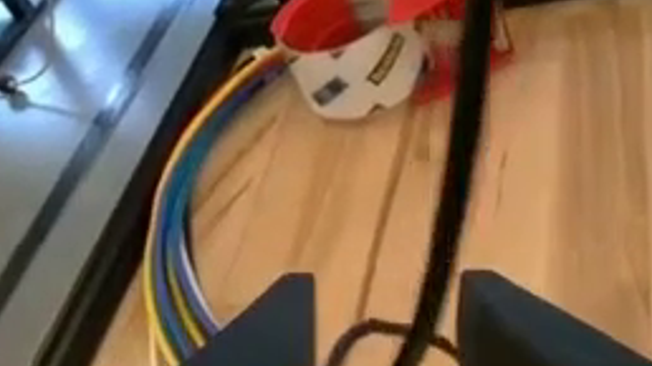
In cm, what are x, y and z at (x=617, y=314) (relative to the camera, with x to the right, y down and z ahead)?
(12.0, 5.4, 34.2)

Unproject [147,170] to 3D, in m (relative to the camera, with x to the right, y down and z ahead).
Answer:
(-0.110, -0.008, 0.501)

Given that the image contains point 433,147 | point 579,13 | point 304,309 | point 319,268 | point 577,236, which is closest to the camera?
point 304,309

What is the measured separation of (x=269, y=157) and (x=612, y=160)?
0.645 feet

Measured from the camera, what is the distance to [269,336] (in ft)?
0.273

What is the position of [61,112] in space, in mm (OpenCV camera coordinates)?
(-759, -203, 2320)

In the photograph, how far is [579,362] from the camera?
7.7 centimetres

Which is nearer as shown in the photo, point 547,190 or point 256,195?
point 547,190

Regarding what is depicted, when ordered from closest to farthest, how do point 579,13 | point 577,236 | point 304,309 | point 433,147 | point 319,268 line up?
point 304,309 → point 577,236 → point 319,268 → point 433,147 → point 579,13

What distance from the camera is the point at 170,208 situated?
46.8 centimetres

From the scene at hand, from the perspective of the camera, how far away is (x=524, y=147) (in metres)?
0.428

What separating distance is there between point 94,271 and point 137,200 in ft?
0.169

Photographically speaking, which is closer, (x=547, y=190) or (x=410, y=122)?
(x=547, y=190)

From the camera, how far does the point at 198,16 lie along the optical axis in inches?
96.96

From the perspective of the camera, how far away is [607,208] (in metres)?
0.383

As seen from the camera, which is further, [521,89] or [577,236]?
[521,89]

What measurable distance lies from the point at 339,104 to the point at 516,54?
0.108 meters

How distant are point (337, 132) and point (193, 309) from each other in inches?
5.65

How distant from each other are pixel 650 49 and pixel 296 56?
0.194m

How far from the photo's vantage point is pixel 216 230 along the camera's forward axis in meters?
0.463

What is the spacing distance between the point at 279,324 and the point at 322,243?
34.3 centimetres

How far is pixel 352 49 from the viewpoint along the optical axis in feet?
1.497

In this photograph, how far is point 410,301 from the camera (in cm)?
38.3
